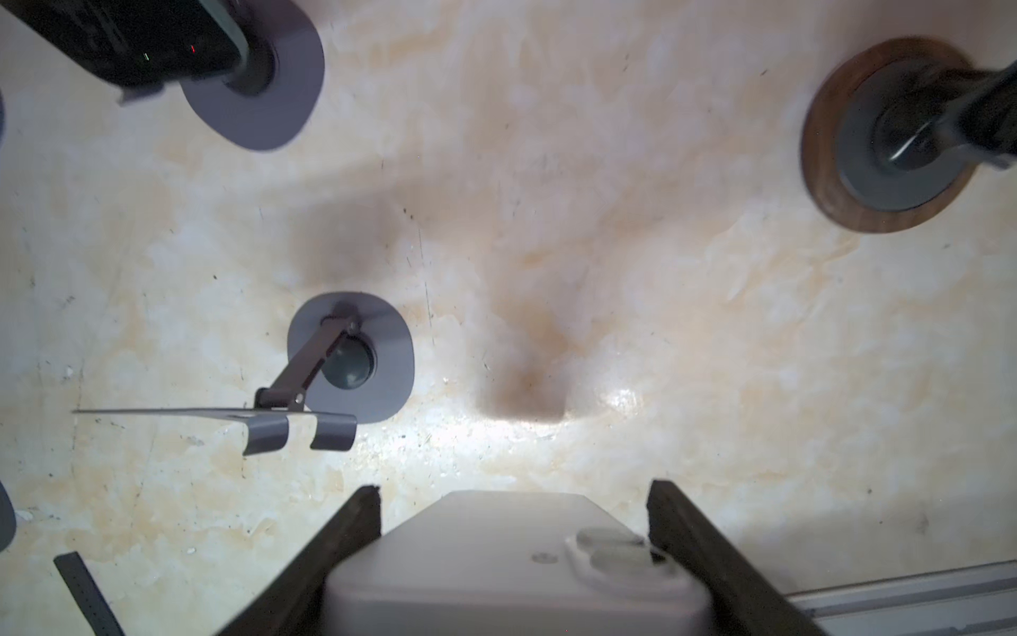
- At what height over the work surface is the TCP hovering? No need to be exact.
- I'd estimate 13 centimeters.
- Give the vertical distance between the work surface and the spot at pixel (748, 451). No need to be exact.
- Its height is 0 centimeters.
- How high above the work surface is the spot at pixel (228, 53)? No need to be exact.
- Its height is 6 centimeters.
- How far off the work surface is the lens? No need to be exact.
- The camera is at 22 centimeters.
